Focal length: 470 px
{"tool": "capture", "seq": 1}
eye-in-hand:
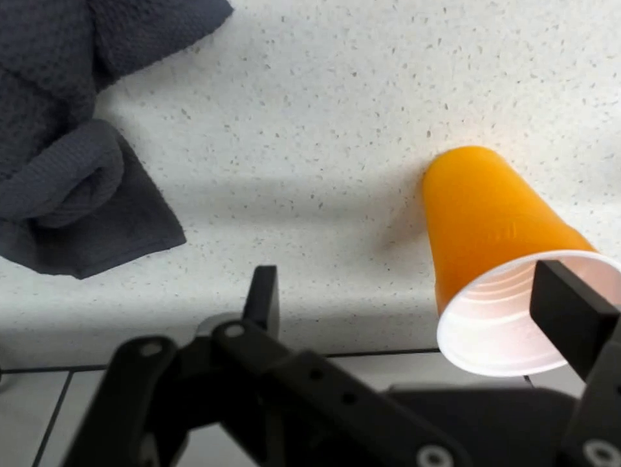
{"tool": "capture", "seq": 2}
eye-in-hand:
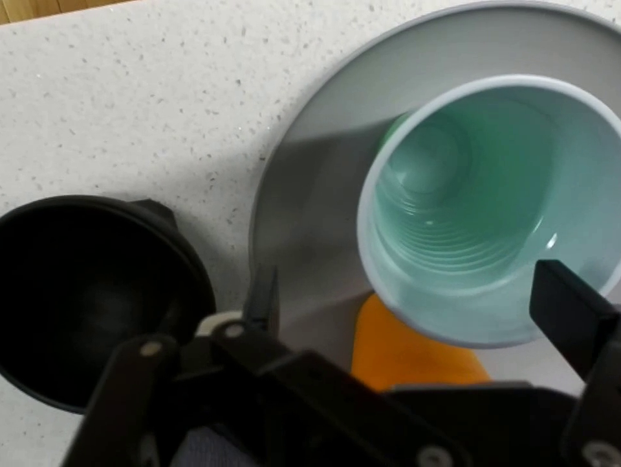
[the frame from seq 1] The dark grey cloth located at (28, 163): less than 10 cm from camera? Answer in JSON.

{"result": false}

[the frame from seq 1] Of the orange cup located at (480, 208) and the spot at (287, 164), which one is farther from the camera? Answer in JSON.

{"result": "spot at (287, 164)"}

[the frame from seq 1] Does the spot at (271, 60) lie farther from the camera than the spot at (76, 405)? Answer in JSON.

{"result": false}

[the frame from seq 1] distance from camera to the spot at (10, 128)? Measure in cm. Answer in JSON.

{"result_cm": 20.2}

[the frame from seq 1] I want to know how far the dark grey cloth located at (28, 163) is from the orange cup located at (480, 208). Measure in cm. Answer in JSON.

{"result_cm": 21.6}

